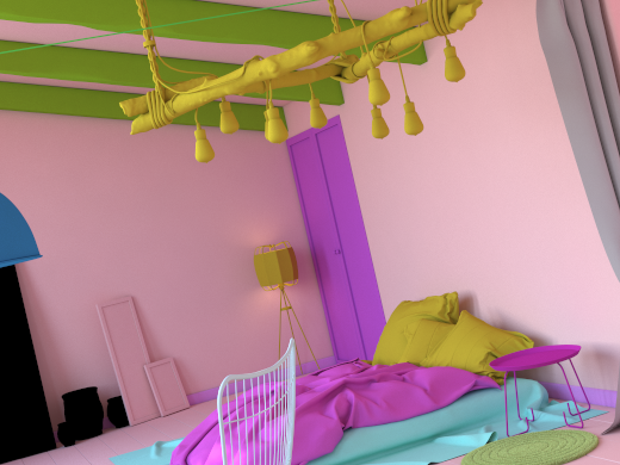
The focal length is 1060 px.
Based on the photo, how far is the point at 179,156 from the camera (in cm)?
1140

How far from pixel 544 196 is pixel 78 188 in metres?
5.54

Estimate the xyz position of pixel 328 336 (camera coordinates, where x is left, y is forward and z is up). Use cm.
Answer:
(-20, 1182, -116)

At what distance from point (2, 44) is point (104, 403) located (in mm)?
3930

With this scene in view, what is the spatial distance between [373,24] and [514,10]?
7.91 feet

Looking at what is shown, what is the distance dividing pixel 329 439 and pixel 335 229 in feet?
14.1

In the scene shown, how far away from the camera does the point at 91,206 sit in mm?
11051

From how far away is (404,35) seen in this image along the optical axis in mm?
5308

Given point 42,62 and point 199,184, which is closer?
point 42,62

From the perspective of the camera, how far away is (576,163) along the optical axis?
22.2 feet

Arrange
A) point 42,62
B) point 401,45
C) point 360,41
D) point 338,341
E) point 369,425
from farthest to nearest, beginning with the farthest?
point 338,341 → point 42,62 → point 369,425 → point 401,45 → point 360,41

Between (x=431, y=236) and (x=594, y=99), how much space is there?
2.97 m

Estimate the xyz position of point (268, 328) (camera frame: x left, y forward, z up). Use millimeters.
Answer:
(451, 11600, -1048)

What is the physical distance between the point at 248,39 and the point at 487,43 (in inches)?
69.2

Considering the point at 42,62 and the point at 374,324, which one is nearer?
the point at 42,62

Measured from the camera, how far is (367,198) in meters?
10.0

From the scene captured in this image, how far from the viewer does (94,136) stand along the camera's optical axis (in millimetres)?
11108

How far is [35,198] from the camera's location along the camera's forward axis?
1087cm

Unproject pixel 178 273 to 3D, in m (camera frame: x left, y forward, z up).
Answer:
(1.41, 11.31, -0.44)

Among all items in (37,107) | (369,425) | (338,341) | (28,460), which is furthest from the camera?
(338,341)

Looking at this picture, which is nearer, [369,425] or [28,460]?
[369,425]

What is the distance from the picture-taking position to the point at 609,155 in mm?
6152

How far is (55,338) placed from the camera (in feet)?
35.6
